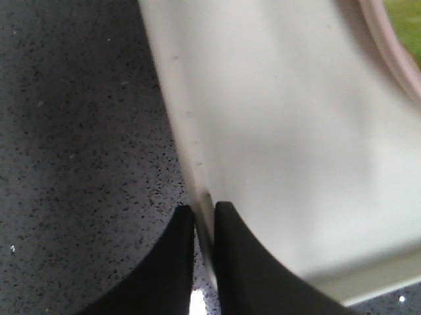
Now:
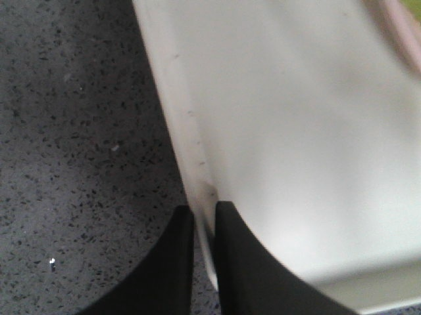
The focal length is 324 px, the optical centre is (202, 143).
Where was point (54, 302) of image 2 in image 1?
[10, 281]
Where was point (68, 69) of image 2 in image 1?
[42, 99]
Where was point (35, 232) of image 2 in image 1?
[0, 222]
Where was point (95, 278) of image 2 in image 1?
[47, 259]
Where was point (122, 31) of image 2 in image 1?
[84, 75]
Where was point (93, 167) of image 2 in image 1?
[54, 170]
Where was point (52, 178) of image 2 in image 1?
[19, 179]
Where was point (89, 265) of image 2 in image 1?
[43, 248]
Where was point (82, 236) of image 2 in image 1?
[40, 224]
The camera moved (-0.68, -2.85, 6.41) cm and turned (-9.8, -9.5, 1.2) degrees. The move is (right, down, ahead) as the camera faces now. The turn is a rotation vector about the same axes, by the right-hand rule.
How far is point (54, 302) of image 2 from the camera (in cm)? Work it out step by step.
In image 1: (10, 281)
Lens distortion: small
Corrected for the turn = (10, 281) rotated by (9.8, 9.5, -1.2) degrees = (86, 215)
Disparity in y = 215 - 302 = -87 px
Pixels from centre = 215 - 143 = 72 px
Depth = (focal length · move down - pixels from centre · move ahead) / disparity = (324 · (-2.85) - 72 · 6.41) / (-87) = (-923.4 - 461.52) / (-87) = -1384.92 / (-87) = 15.9 cm
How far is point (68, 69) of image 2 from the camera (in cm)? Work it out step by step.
In image 1: (42, 99)
Lens distortion: small
Corrected for the turn = (42, 99) rotated by (9.8, 9.5, -1.2) degrees = (99, 48)
Disparity in x = 99 - 68 = 31 px
Pixels from centre = 99 - 202 = -103 px
Depth = (focal length · move right - pixels from centre · move ahead) / disparity = (324 · (-0.68) - (-103) · 6.41) / 31 = (-220.32 - (-660.23)) / 31 = 439.91 / 31 = 14.2 cm
